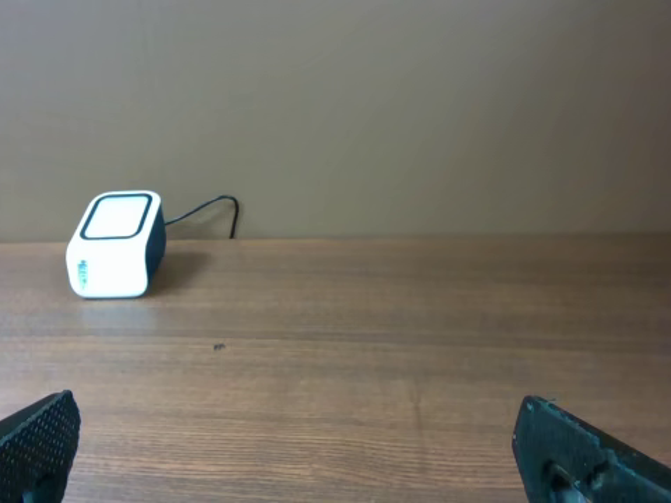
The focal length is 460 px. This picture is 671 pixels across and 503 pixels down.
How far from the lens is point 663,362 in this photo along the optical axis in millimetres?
398

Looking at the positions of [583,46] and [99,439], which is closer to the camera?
[99,439]

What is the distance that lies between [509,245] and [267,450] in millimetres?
425

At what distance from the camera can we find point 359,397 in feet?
1.17

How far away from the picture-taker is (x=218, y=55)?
0.53 meters

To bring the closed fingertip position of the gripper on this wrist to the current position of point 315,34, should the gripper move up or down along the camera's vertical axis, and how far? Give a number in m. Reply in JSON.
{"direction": "up", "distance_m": 0.287}

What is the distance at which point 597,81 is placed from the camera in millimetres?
553

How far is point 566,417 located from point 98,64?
24.36 inches

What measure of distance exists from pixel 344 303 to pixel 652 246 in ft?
1.34

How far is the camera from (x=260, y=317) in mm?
456

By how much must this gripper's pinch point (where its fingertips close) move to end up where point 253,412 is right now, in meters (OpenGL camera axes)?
(-0.054, -0.088, -0.246)

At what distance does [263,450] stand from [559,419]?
0.27 m

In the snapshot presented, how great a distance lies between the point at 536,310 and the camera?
46.9 cm

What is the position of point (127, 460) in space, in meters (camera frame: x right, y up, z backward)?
(-0.143, -0.143, -0.298)

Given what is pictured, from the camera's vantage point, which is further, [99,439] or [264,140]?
[264,140]

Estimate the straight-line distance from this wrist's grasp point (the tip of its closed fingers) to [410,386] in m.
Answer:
0.29

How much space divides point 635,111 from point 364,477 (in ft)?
1.76

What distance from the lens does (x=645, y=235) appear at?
0.63 meters

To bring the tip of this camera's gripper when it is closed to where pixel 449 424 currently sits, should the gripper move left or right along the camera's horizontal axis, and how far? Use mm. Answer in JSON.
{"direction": "right", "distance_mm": 90}

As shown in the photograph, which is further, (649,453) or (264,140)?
(264,140)

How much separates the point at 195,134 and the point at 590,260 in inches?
20.14

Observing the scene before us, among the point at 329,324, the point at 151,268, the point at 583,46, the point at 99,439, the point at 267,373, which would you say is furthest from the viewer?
the point at 583,46

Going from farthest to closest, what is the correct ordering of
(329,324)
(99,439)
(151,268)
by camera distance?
(151,268) > (329,324) > (99,439)

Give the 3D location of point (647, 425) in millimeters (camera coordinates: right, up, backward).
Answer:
(219, -123, -337)

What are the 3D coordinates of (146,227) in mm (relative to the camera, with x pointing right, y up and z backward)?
(-215, 28, -497)

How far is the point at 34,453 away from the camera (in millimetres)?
75

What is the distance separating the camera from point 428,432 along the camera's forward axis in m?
0.33
